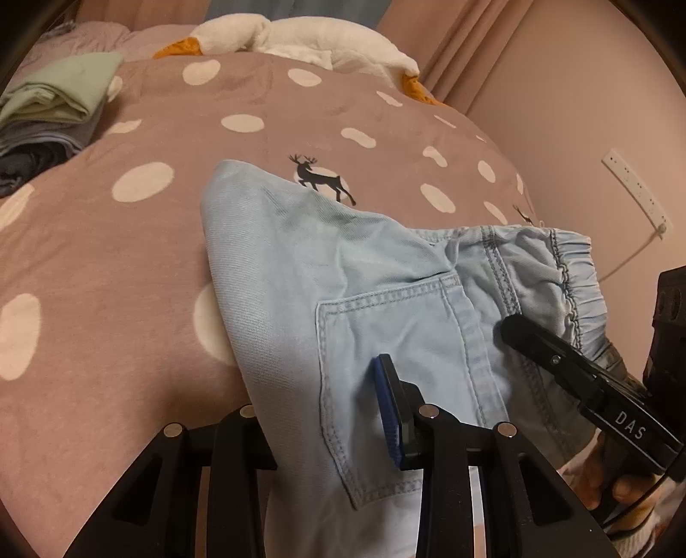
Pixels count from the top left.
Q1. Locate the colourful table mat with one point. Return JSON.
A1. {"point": null}

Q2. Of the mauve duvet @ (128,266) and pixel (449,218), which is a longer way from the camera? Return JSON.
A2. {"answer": "pixel (449,218)"}

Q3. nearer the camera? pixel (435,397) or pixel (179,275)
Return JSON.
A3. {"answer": "pixel (435,397)"}

